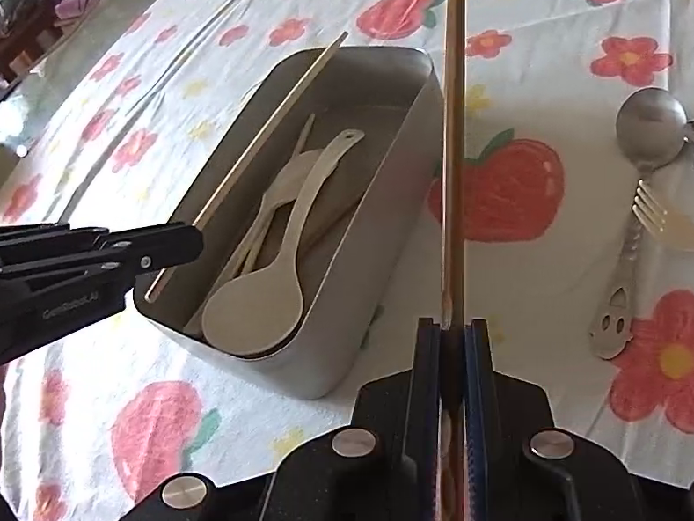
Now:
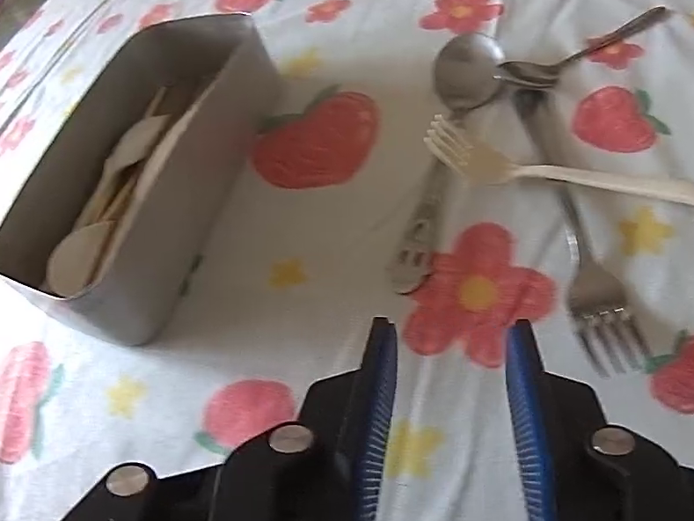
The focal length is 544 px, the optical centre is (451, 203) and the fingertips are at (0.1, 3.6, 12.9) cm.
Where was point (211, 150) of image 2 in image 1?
[394, 197]
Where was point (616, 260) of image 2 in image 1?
out of view
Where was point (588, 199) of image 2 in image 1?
out of view
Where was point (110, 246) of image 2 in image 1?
[308, 304]
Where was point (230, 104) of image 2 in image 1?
[413, 148]
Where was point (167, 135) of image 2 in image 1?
[314, 169]
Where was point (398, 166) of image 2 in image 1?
[587, 225]
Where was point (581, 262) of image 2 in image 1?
out of view
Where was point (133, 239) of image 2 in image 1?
[325, 294]
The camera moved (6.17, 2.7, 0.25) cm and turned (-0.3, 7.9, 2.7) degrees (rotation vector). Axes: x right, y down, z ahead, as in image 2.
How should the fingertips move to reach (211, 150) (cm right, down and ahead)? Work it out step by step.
Match in image 1: (394, 197)
Lens distortion: too large to triangulate
Depth by eye ≈ 27.3 cm
Right of the camera ≈ -13.0 cm
Down from the camera ≈ -2.9 cm
From the fingertips = (right, down, depth) - fingertips = (-13.0, -2.9, 27.3) - (0.1, 3.6, 12.9) = (-13.1, -6.5, 14.4) cm
Between the fingers? no
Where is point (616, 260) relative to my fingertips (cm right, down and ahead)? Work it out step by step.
Match in image 1: out of view, so can't triangulate
Depth by eye ≈ 23.2 cm
Right of the camera ≈ 7.3 cm
Down from the camera ≈ 2.5 cm
From the fingertips = (right, down, depth) - fingertips = (7.3, 2.5, 23.2) - (0.1, 3.6, 12.9) = (7.2, -1.1, 10.3) cm
Between the fingers? no
